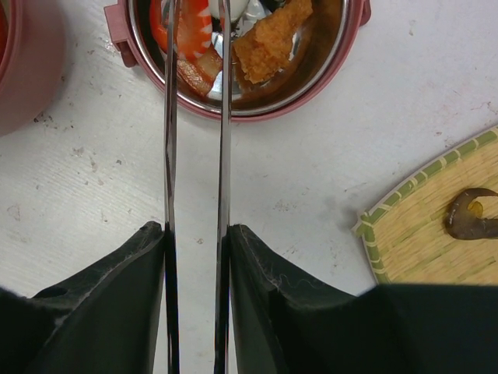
Is the bowl at [324, 37] neither right of the centre nor in the exact middle of the photo?
no
If the camera rolled a half turn around its lens axis, which side of the image would the bowl at [324, 37] be on, right or left?
left
